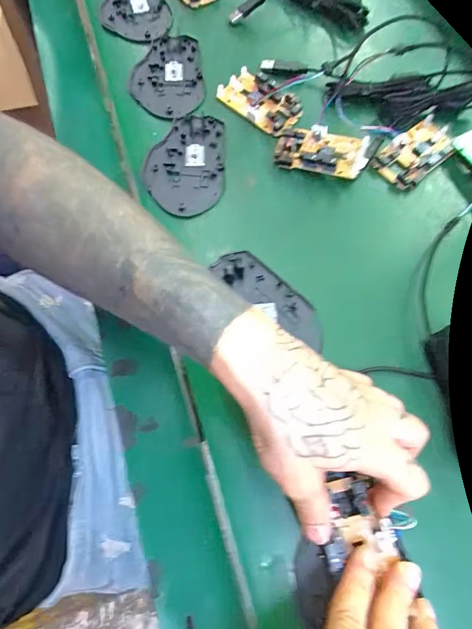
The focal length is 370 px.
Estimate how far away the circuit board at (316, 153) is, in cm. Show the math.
Endpoints: (277, 142), (369, 158)
Actual size ≈ 8.6 cm
Size in pixels = √((369 − 277)² + (158 − 142)²) = 93 px
Distance from the camera = focal length × actual size / size in pixels = 370 × 8.6 / 93 = 34.2 cm
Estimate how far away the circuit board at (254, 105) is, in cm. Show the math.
Endpoints: (229, 79), (295, 124)
Actual size ≈ 7.8 cm
Size in pixels = √((295 − 229)² + (124 − 79)²) = 80 px
Distance from the camera = focal length × actual size / size in pixels = 370 × 7.8 / 80 = 36.1 cm
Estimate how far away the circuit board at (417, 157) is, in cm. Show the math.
Endpoints: (383, 180), (446, 126)
Actual size ≈ 7.8 cm
Size in pixels = √((446 − 383)² + (180 − 126)²) = 83 px
Distance from the camera = focal length × actual size / size in pixels = 370 × 7.8 / 83 = 34.8 cm
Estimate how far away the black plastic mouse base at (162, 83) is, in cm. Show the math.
Endpoints: (167, 36), (167, 120)
Actual size ≈ 8.6 cm
Size in pixels = 120 − 36 = 84 px
Distance from the camera = focal length × actual size / size in pixels = 370 × 8.6 / 84 = 37.9 cm
